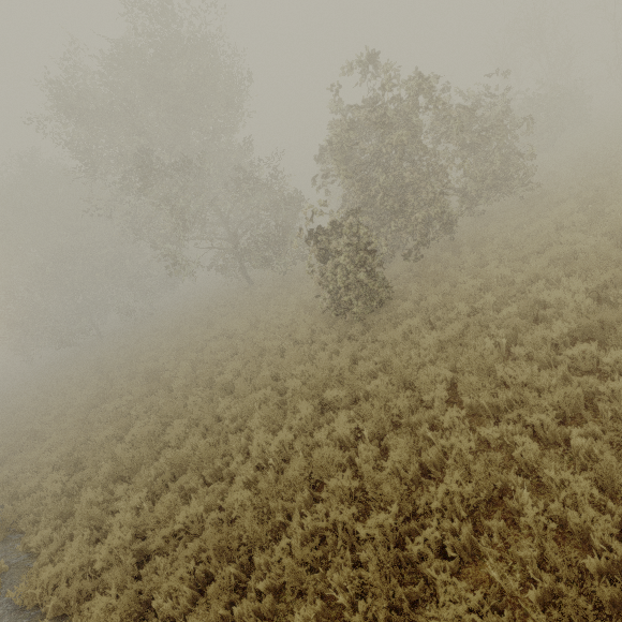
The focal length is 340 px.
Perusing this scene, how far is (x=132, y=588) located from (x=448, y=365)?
23.5ft

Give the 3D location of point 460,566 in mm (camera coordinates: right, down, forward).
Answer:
(1822, 3113, 4123)

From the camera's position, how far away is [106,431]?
458 inches

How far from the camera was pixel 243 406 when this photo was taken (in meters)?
9.69

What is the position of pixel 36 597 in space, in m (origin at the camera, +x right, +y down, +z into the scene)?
(-4.64, 4.87, 5.94)

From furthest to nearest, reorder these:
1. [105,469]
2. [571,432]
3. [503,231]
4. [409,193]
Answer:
1. [503,231]
2. [409,193]
3. [105,469]
4. [571,432]

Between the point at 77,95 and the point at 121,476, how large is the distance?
20048 mm

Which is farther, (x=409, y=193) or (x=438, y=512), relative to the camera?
(x=409, y=193)

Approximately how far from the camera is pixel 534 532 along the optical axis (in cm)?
409

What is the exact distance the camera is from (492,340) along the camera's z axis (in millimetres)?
7152

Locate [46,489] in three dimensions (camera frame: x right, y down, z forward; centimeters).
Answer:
(-802, 544, 1064)

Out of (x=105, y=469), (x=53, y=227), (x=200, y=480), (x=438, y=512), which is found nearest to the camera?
(x=438, y=512)

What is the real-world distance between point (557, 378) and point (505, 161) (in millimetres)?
12499

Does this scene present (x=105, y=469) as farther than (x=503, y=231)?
No

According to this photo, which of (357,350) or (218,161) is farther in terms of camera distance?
(218,161)

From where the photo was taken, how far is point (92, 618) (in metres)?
5.22

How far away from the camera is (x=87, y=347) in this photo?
34203 millimetres

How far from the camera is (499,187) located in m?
14.8

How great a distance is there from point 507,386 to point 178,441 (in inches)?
326

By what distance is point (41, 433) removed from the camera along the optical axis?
15156mm
